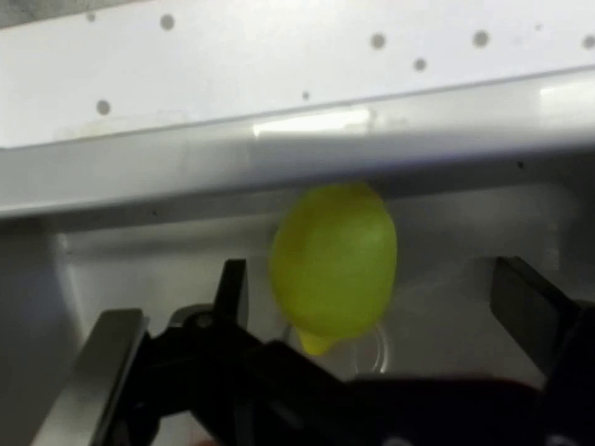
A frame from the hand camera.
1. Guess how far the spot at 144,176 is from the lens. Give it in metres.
0.100
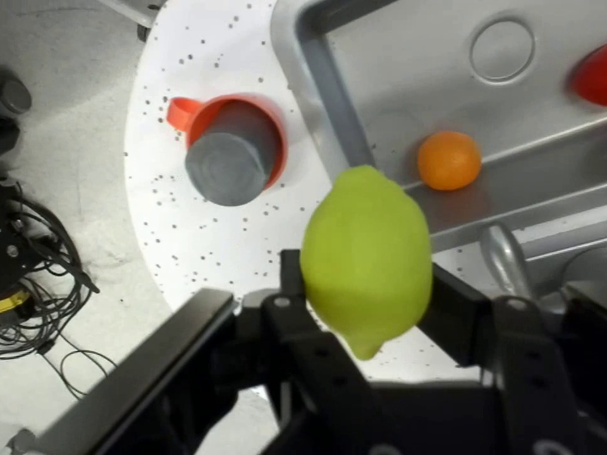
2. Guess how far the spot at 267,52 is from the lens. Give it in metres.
0.267
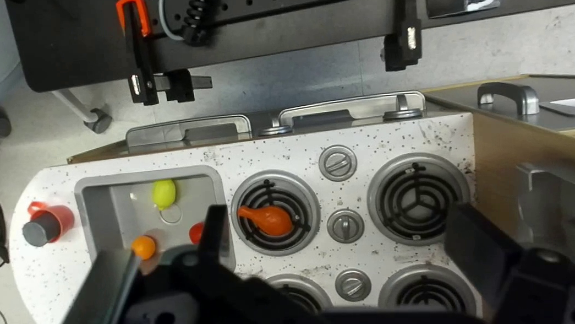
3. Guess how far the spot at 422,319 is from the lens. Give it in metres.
0.095
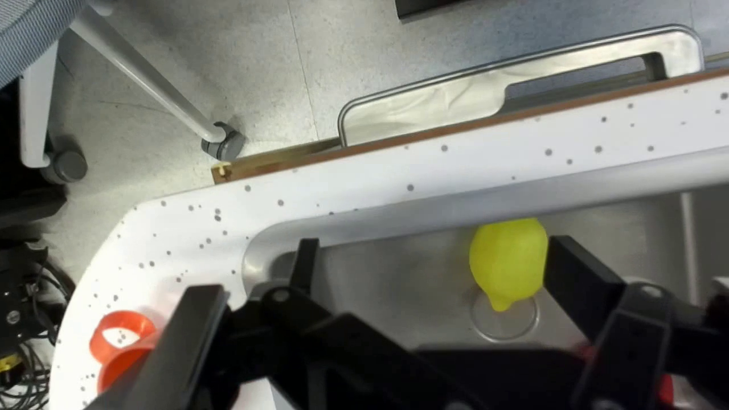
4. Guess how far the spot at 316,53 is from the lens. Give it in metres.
0.719
